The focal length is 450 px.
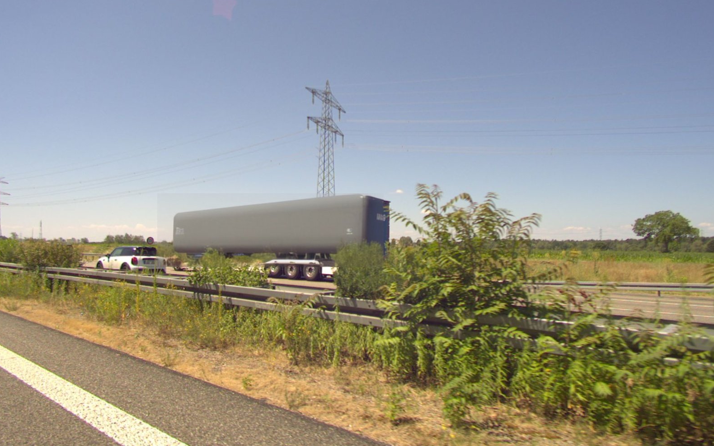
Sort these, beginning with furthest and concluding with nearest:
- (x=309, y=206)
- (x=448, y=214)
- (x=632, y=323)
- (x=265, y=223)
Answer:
(x=265, y=223) > (x=309, y=206) > (x=448, y=214) > (x=632, y=323)

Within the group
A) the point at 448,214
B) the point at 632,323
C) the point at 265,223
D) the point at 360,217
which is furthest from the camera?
the point at 265,223

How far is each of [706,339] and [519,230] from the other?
5.76 feet

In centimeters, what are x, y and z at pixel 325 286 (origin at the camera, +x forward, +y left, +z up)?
(663, 48, -91)

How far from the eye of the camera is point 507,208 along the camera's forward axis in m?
4.42

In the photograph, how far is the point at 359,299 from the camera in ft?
43.7

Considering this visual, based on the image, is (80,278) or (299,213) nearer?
(80,278)

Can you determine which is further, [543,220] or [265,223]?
[265,223]

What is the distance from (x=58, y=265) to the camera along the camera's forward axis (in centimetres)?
1217

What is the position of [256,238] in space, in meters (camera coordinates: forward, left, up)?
(24.45, 5.54, -0.80)

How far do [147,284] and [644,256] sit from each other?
33.1 meters

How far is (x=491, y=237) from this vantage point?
4.48 m

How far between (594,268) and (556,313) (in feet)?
75.8

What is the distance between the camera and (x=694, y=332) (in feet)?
11.3

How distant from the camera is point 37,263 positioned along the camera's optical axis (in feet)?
40.9

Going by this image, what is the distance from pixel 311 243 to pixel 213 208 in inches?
320

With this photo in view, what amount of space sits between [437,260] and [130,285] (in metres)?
6.05

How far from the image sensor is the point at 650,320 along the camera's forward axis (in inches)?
153

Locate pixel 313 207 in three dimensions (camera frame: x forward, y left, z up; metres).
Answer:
(22.06, 2.13, 0.73)

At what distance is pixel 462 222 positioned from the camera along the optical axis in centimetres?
541

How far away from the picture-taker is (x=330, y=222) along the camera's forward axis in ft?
70.1

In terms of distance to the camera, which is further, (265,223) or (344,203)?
(265,223)

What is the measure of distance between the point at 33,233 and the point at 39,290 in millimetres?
3859
